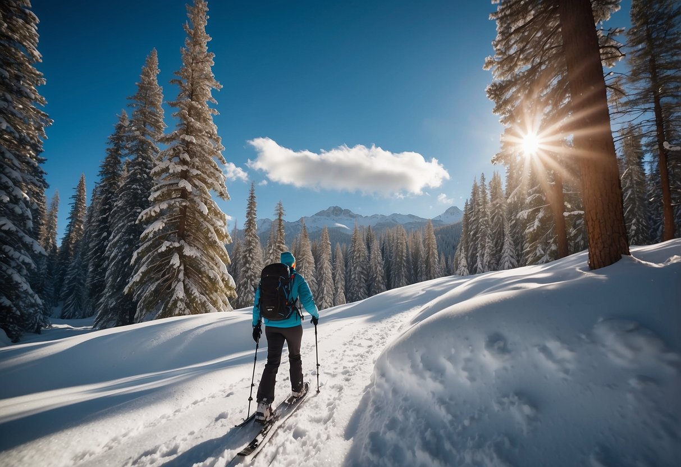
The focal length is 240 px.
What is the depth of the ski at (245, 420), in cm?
367.0
